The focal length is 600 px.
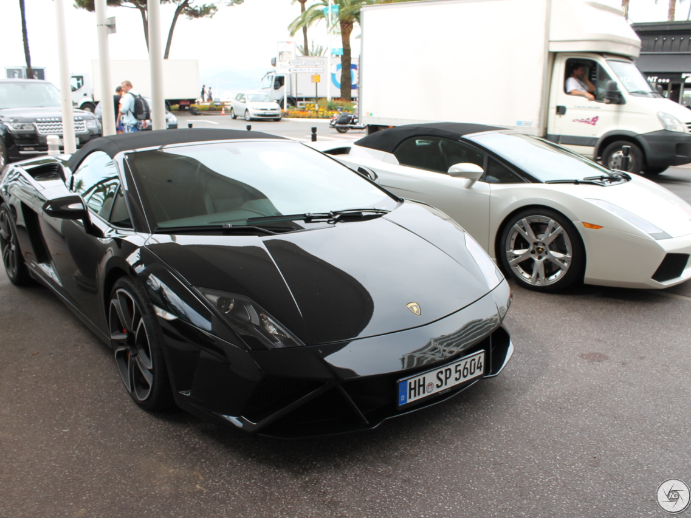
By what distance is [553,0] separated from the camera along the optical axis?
34.6ft

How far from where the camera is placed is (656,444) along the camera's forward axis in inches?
101

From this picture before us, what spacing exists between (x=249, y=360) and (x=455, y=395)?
0.91 metres

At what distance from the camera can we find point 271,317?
2350 millimetres

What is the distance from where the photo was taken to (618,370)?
3.28 m

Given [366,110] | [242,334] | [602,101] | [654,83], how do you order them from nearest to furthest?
1. [242,334]
2. [602,101]
3. [366,110]
4. [654,83]

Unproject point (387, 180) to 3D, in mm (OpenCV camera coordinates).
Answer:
(392, -730, 5544)

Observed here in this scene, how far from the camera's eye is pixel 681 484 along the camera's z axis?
228 cm

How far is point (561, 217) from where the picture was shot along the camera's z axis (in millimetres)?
4427

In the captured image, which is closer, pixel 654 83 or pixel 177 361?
pixel 177 361

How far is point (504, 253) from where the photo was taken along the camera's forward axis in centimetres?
478

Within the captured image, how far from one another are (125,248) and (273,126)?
2625 cm

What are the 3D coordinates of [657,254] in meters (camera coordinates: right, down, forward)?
(2.16, -0.03, 4.10)

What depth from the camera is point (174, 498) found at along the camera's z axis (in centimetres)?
225

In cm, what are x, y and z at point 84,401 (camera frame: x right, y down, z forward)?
(-130, 71, 299)

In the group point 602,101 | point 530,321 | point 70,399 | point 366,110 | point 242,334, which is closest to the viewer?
point 242,334

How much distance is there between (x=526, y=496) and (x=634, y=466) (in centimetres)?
53

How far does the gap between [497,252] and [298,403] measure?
9.98 feet

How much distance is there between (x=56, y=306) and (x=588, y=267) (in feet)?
12.8

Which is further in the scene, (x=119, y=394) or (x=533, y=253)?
(x=533, y=253)

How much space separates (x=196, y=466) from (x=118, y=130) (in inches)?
409

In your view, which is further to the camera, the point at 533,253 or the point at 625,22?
the point at 625,22

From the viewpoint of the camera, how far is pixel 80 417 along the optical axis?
2.83 metres
